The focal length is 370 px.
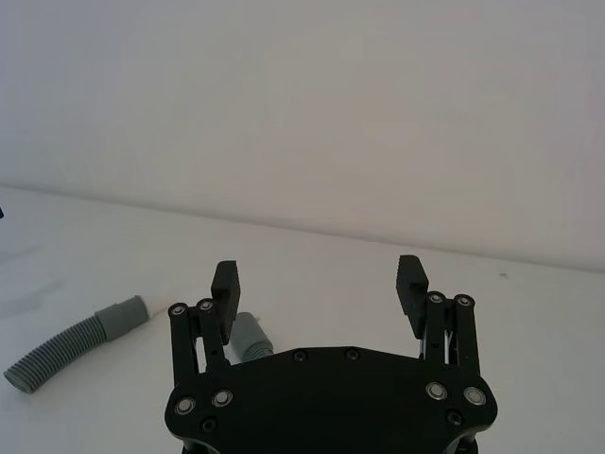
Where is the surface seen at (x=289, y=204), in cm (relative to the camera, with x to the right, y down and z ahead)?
(-1.7, -2.6, 44.2)

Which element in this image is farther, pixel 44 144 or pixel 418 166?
pixel 44 144

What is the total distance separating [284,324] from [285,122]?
0.209 metres

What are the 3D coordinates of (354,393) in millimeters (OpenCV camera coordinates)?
(14, 46, 102)

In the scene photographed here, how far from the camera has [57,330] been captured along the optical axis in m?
0.306

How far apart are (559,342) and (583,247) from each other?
0.119m

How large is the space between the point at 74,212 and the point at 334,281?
0.333 metres

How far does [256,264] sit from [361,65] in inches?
8.64

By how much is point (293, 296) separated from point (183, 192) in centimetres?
21.4

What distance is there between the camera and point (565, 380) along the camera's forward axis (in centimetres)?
28.8

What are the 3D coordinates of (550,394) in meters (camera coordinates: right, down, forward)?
(0.185, 0.126, 0.276)

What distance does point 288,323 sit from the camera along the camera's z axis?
32.4 cm

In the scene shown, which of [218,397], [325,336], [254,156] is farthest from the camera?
[254,156]

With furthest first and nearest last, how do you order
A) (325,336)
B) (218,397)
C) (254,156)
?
(254,156) → (325,336) → (218,397)

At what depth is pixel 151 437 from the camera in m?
0.239

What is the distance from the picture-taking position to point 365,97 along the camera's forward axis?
0.358 m

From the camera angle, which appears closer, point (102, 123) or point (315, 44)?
point (315, 44)

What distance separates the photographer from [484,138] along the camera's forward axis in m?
0.345

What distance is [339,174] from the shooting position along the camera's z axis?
40.9cm

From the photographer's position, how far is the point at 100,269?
0.371 meters

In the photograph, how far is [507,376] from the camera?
288 mm

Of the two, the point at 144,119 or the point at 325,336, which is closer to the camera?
the point at 325,336

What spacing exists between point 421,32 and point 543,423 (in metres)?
0.317
